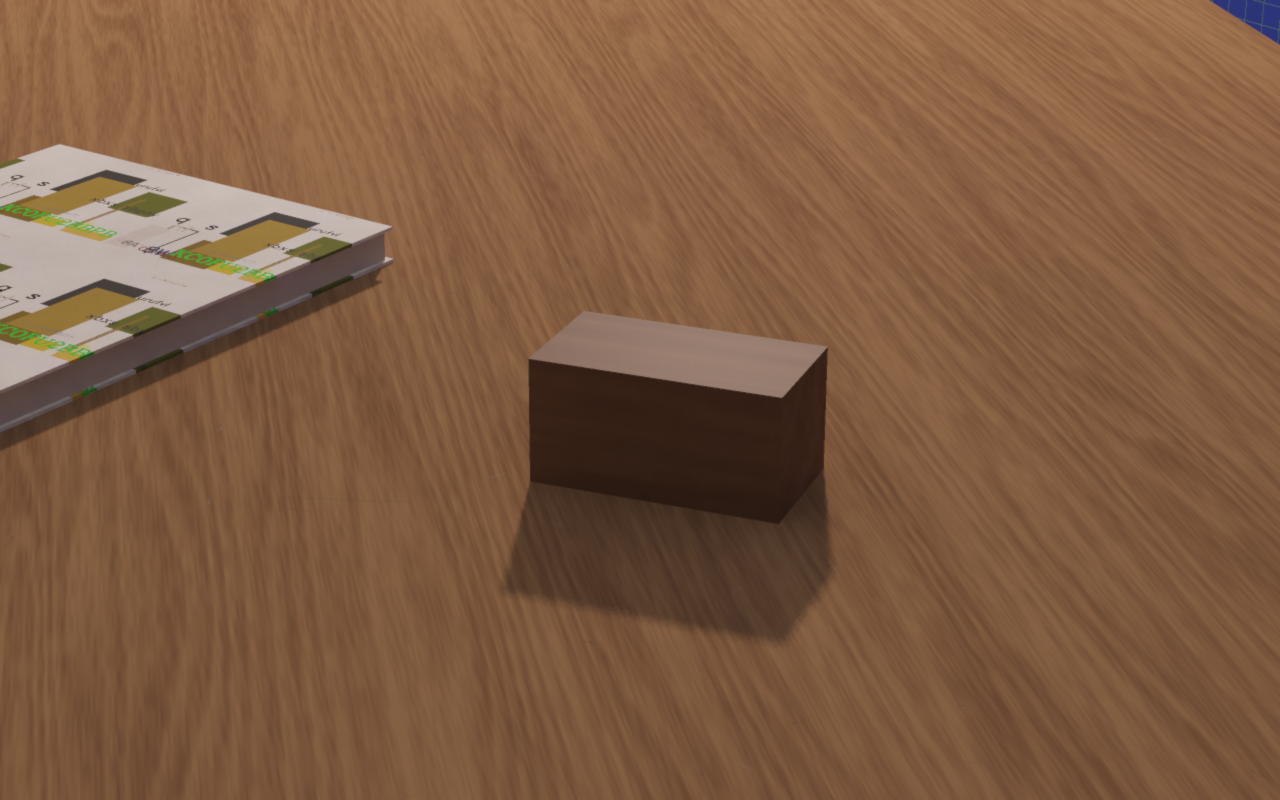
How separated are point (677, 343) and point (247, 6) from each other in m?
0.483

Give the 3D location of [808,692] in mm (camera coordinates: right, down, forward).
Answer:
(35, 61, 557)

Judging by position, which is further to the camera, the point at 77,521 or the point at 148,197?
the point at 148,197

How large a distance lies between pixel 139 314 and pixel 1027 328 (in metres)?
0.248

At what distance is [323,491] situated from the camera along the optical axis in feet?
2.125

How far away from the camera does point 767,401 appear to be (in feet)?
2.037

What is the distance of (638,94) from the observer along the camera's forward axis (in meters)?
0.965

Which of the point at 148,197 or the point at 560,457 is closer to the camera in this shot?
the point at 560,457

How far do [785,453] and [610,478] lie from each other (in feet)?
0.148

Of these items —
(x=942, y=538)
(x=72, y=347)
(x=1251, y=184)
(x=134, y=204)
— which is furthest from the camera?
(x=1251, y=184)

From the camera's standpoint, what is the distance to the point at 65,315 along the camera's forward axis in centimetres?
72.6

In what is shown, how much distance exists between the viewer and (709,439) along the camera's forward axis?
63.0 centimetres

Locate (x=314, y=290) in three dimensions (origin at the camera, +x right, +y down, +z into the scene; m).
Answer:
(-0.095, -0.032, 0.774)

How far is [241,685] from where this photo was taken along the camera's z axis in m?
0.558

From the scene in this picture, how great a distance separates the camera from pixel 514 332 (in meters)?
0.746

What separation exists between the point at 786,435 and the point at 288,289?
0.197 metres

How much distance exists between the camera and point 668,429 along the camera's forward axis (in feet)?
2.079
